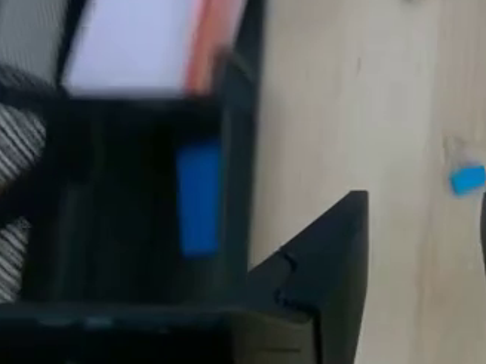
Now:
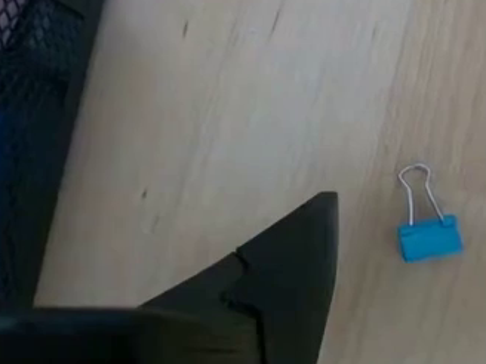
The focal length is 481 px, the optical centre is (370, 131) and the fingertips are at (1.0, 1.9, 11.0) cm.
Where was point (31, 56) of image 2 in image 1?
[236, 108]
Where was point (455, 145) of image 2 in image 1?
[477, 124]
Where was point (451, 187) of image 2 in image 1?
[478, 149]
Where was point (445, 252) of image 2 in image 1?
[479, 186]
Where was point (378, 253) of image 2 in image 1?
[440, 194]
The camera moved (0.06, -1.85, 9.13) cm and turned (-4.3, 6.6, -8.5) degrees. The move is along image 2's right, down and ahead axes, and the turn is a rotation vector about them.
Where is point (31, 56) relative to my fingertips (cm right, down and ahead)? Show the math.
In image 1: (236, 108)
Lens distortion: small
Without the rotation = (236, 108) rotated by (4.3, -6.6, 8.5) degrees = (181, 45)
Shift in x = 181 - 31 = 150 px
Pixels from centre = 181 - 370 = -189 px
Depth = (focal length * move right - pixels from centre * move ahead) / shift = (481 * 0.06 - (-189) * 9.13) / 150 = (28.86 - (-1725.57)) / 150 = 1754.43 / 150 = 11.7 cm
Right of the camera = (x - centre x) * depth / focal length = (31 - 370) * 11.7 / 481 = -8.2 cm
Down from the camera = (y - centre y) * depth / focal length = (56 - 131) * 11.7 / 481 = -1.8 cm
Offset = (right, down, depth) - fingertips = (-8.2, -1.8, 11.7) - (1.0, 1.9, 11.0) = (-9.2, -3.7, 0.7) cm
If I closed now, would that point be between the fingertips? no
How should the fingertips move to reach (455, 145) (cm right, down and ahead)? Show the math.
In image 1: (477, 124)
Lens distortion: small
Without the rotation = (477, 124) rotated by (4.3, -6.6, 8.5) degrees = (423, 100)
Shift in y = 100 - 145 = -45 px
Pixels from centre = 100 - 131 = -31 px
Depth = (focal length * move down - pixels from centre * move ahead) / shift = (481 * (-1.85) - (-31) * 9.13) / (-45) = (-889.85 - (-283.03)) / (-45) = -606.82 / (-45) = 13.5 cm
Right of the camera = (x - centre x) * depth / focal length = (455 - 370) * 13.5 / 481 = 2.4 cm
Down from the camera = (y - centre y) * depth / focal length = (145 - 131) * 13.5 / 481 = 0.4 cm
Offset = (right, down, depth) - fingertips = (2.4, 0.4, 13.5) - (1.0, 1.9, 11.0) = (1.4, -1.5, 2.5) cm
If I closed now, would that point be between the fingertips? no
